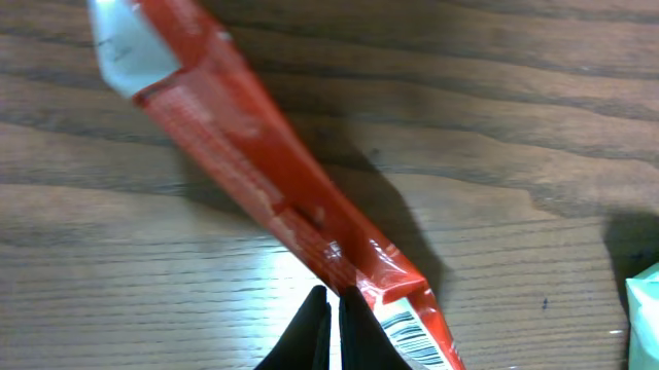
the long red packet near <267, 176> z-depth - 0.089 metres
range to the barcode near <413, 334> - 0.107 metres
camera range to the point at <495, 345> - 0.132 metres
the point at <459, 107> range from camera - 0.099 metres
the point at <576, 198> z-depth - 0.114 metres
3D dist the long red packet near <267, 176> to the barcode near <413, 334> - 0.069 metres
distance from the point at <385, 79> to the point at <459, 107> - 0.024 metres
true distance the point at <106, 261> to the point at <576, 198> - 0.156 metres
